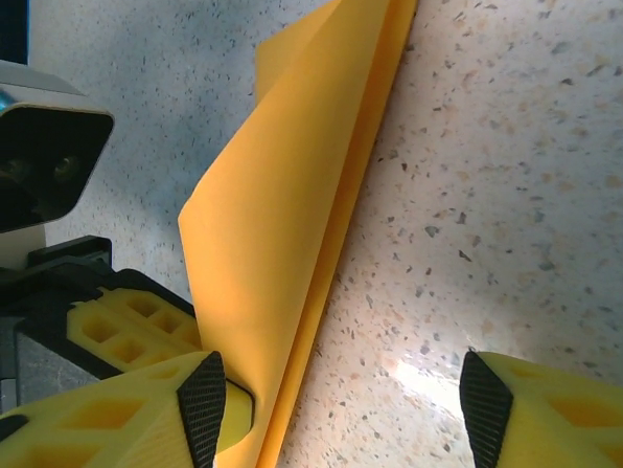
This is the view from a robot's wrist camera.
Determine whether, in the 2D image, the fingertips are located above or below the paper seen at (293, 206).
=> below
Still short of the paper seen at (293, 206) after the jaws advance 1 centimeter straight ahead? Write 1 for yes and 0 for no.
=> 1
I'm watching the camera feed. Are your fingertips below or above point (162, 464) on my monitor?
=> above
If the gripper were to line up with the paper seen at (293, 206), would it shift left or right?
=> left
